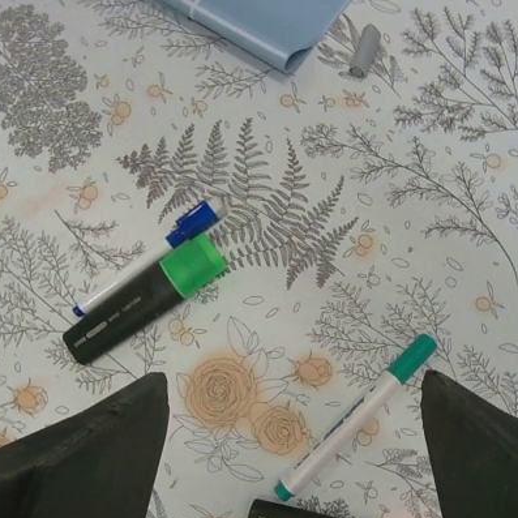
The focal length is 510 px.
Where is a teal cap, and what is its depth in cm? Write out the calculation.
Location: (405, 365)
Edges: (396, 376), (432, 338)
Apparent span = sqrt((432 - 396)^2 + (376 - 338)^2) = 52 px
Real span: about 2.9 cm
Depth = focal length * real span / apparent span = 510 * 2.9 / 52 = 28.4 cm
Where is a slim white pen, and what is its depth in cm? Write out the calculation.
Location: (213, 209)
Edges: (73, 311), (223, 201)
Apparent span = sqrt((223 - 73)^2 + (311 - 201)^2) = 186 px
Real span: about 11.3 cm
Depth = focal length * real span / apparent span = 510 * 11.3 / 186 = 31.0 cm
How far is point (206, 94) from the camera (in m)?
0.332
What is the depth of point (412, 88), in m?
0.323
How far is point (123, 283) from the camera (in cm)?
30.8
